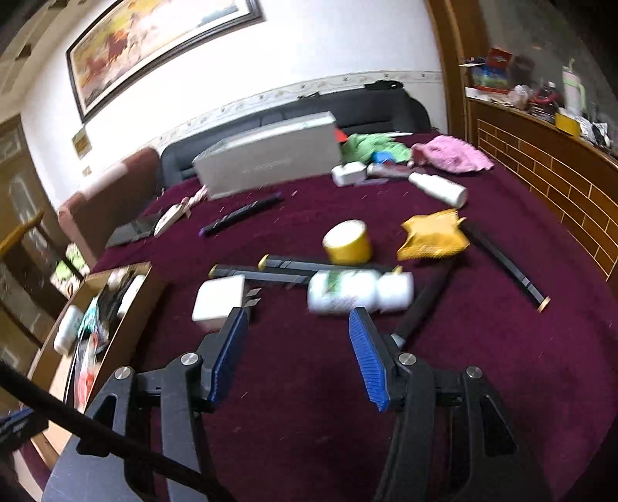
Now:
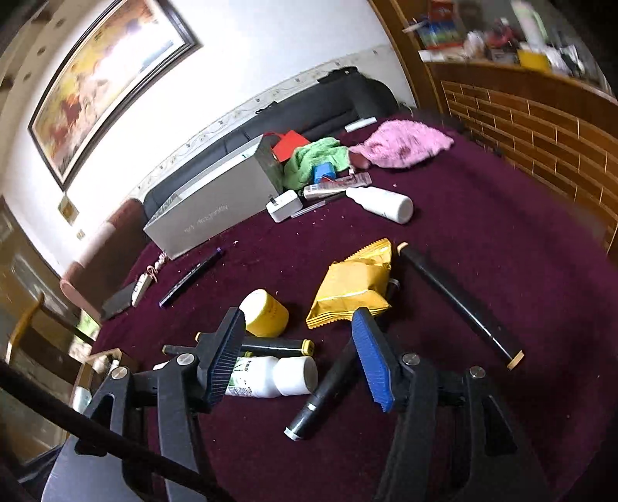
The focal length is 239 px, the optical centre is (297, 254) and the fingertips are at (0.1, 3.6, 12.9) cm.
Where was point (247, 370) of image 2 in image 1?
[351, 280]
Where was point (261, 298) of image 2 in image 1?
[359, 227]
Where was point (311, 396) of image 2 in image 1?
[406, 313]
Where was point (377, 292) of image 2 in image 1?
[457, 237]
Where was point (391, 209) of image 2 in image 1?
[452, 194]
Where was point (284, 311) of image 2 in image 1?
[370, 245]
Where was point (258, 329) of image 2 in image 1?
[350, 253]
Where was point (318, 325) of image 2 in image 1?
[405, 258]
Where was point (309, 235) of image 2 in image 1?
[375, 200]
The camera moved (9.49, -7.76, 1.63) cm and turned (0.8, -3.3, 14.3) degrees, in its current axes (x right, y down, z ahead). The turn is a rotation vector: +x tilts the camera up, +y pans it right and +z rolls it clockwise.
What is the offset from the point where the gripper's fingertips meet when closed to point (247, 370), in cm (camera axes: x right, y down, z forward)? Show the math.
Same point in image 1: (351, 280)
Lens distortion: significant, but it mostly cancels in the depth
Corrected for the turn = (351, 280) rotated by (-0.8, 3.3, -14.3) degrees = (371, 268)
Disparity in x = 371 - 247 = 124 px
Pixels from centre = 371 - 297 = 74 px
Depth = (focal length · move right - pixels from centre · move ahead) / disparity = (239 · 9.49 - 74 · 1.63) / 124 = (2268.11 - 120.62) / 124 = 2147.49 / 124 = 17.3 cm
Right of the camera ≈ -4.0 cm
Down from the camera ≈ 9.4 cm
From the fingertips = (right, down, depth) - fingertips = (-4.0, 9.4, 17.3) - (0.1, 3.6, 12.9) = (-4.1, 5.8, 4.4) cm
Between the fingers? no
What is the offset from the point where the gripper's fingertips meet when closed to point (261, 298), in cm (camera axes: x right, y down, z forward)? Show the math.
Same point in image 1: (359, 227)
Lens distortion: small
Corrected for the turn = (359, 227) rotated by (-0.8, 3.3, -14.3) degrees = (365, 214)
Disparity in x = 365 - 261 = 104 px
Pixels from centre = 365 - 297 = 68 px
Depth = (focal length · move right - pixels from centre · move ahead) / disparity = (239 · 9.49 - 68 · 1.63) / 104 = (2268.11 - 110.84) / 104 = 2157.27 / 104 = 20.7 cm
Right of the camera ≈ -3.2 cm
Down from the camera ≈ 4.0 cm
From the fingertips = (right, down, depth) - fingertips = (-3.2, 4.0, 20.7) - (0.1, 3.6, 12.9) = (-3.3, 0.4, 7.8) cm
Between the fingers? no
